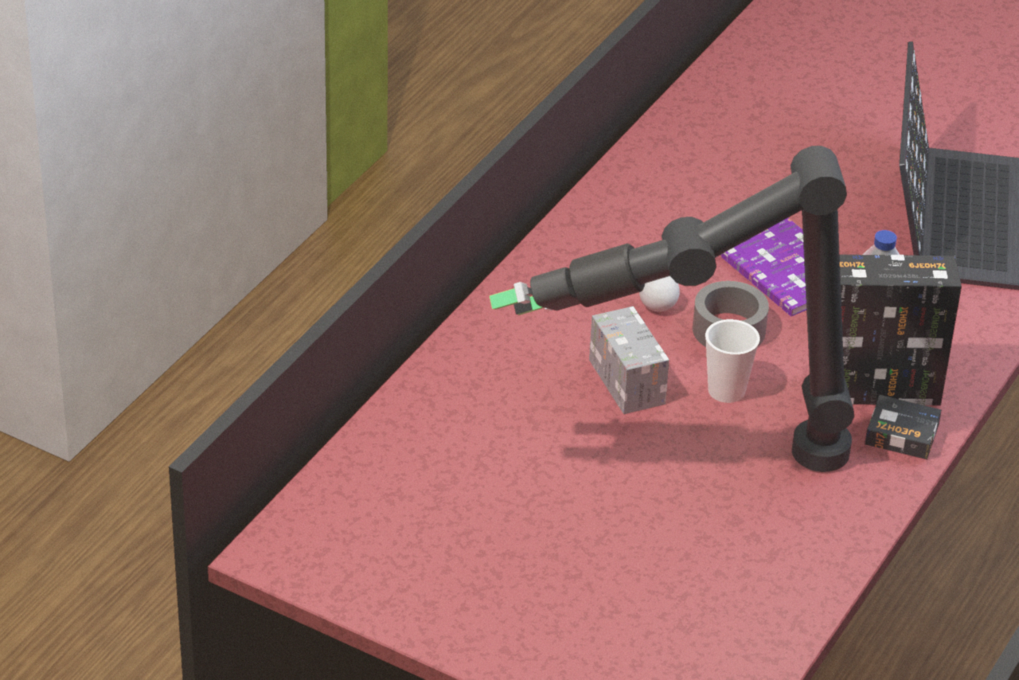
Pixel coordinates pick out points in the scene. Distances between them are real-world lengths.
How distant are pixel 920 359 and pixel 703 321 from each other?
31.0 centimetres

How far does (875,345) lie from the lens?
144.00 inches

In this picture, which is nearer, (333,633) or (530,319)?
(333,633)

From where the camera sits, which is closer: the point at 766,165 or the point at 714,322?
the point at 714,322

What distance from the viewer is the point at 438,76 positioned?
585.8 cm

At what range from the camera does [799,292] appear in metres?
3.888

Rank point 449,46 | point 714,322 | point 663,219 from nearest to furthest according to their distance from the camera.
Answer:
point 714,322 < point 663,219 < point 449,46

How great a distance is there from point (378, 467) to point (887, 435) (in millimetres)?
677

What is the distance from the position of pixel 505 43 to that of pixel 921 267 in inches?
97.16

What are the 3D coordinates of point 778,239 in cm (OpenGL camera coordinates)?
(39.2, 14.7, -398.2)

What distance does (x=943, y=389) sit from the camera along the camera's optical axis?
12.173 feet

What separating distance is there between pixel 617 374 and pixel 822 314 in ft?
1.131

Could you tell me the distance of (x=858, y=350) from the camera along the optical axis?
144.22 inches

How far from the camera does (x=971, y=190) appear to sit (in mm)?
4091

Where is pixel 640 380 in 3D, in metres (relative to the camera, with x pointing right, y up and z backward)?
(0.175, -0.054, -3.665)

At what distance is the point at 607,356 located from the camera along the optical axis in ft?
12.150

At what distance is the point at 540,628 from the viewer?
338.2cm
